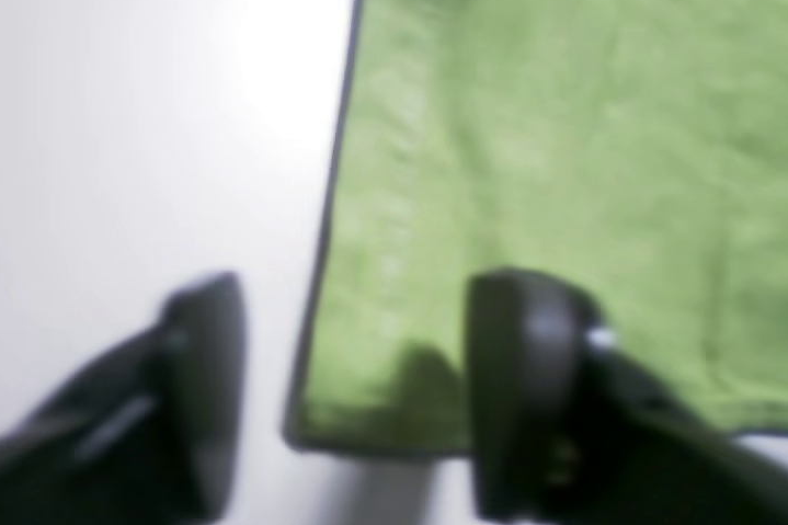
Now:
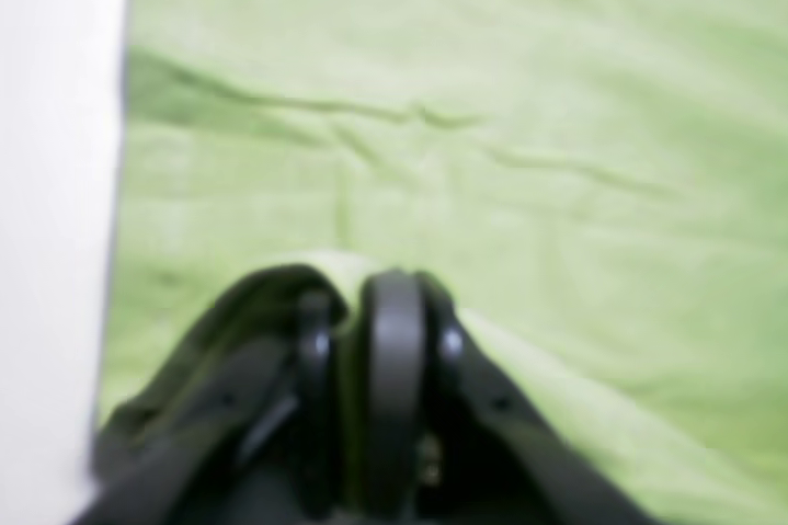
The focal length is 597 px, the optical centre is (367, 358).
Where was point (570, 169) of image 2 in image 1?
out of view
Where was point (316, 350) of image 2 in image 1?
moved
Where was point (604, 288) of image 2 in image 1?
out of view
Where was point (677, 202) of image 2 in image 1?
out of view
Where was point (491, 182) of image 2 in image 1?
out of view
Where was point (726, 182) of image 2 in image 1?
out of view
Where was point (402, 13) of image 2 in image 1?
out of view
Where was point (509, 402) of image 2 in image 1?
on the gripper
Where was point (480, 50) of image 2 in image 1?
out of view
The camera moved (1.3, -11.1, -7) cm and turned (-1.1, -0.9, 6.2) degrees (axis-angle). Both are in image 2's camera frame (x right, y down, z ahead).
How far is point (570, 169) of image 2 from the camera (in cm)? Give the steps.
Match in image 1: out of view, so can't triangulate
Estimated depth ≈ 20.0 cm
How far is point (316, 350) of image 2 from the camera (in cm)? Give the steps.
Match in image 1: it moved, so can't triangulate
Estimated depth ≈ 9.8 cm
